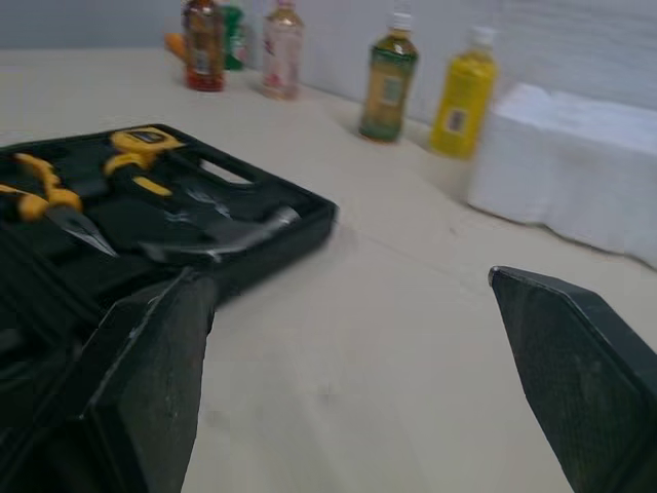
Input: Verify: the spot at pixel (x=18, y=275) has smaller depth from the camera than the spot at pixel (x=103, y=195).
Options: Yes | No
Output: Yes
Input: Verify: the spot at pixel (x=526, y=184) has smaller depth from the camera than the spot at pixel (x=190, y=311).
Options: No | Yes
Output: No
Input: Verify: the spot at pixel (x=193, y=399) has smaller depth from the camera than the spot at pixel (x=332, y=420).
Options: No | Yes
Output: Yes
